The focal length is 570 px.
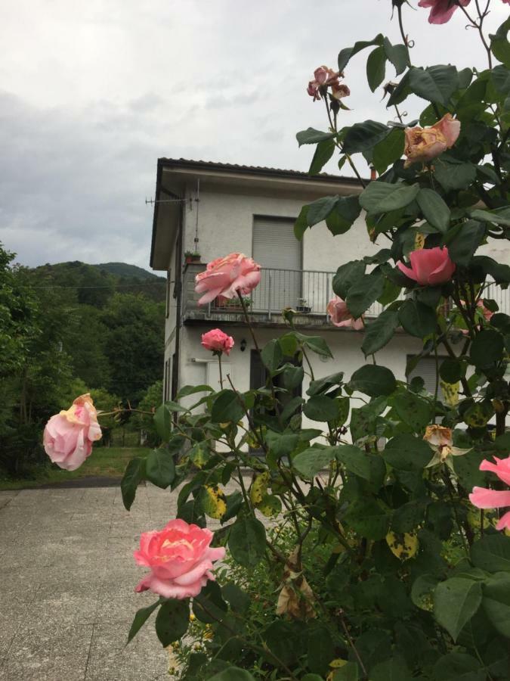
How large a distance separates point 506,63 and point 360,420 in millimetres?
695

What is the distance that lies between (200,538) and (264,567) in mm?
1654

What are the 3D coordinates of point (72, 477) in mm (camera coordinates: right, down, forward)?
(-3450, 2588, 10664)

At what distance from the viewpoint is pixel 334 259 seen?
11766 millimetres

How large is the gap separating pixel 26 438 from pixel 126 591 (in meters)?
6.93

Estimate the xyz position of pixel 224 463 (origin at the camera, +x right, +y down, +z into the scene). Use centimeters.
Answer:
(-6, 26, 117)

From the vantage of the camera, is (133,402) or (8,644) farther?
(133,402)

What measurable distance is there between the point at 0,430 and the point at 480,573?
9417 mm

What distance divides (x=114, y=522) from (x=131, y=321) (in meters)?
36.3

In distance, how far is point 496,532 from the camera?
3.34 feet

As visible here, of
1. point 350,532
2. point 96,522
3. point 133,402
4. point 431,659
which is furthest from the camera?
point 133,402

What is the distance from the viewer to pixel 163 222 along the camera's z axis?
1316 cm

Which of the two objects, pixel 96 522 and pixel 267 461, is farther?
pixel 96 522

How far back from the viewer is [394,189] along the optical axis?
0.82 meters

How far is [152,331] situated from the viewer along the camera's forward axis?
40.8 meters

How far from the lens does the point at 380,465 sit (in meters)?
0.92

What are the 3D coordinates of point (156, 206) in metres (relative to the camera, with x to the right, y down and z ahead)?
(-2.08, -2.83, 11.98)

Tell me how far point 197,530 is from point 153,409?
49 cm

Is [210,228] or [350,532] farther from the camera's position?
[210,228]

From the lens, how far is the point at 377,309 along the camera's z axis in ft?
37.1

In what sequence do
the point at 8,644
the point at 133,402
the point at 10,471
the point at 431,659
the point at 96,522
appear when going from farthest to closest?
1. the point at 133,402
2. the point at 10,471
3. the point at 96,522
4. the point at 8,644
5. the point at 431,659

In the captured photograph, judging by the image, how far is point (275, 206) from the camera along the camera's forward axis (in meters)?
11.5

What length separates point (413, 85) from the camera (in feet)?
3.04
